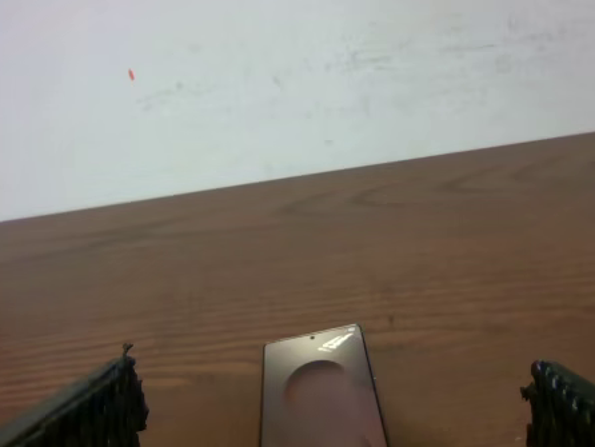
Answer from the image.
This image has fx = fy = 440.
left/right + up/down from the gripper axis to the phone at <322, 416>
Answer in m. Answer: You'd move 0.016m to the left and 0.159m down.
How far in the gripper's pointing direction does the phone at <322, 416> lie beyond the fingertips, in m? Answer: 0.128m or so.
